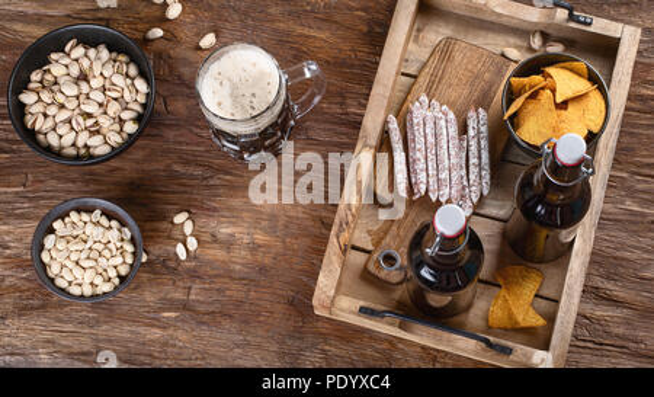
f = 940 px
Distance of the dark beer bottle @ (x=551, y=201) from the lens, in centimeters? I'd estimate 84.7 cm.
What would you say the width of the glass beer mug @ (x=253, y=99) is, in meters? The glass beer mug @ (x=253, y=99): about 0.120 m.
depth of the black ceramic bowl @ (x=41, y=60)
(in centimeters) 100.7 cm.
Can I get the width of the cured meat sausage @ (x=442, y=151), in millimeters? roughly 10 mm
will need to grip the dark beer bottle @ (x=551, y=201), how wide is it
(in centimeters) Around 6.6 cm, I'd say.
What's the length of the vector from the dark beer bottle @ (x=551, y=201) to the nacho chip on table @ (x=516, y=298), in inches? Roughly 4.8 in in a straight line.
